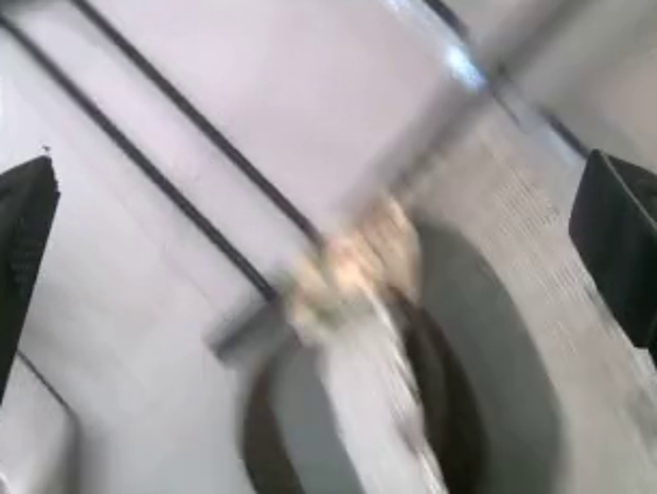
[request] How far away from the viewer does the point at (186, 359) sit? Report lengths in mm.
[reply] 1061 mm
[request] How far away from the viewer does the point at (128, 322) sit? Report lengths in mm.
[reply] 1048 mm
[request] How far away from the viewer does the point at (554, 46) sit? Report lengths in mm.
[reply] 1454 mm
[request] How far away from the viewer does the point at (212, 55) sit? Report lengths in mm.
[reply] 1329 mm
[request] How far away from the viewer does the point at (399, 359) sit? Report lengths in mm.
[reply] 663 mm
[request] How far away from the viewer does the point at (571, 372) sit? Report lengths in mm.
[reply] 896 mm
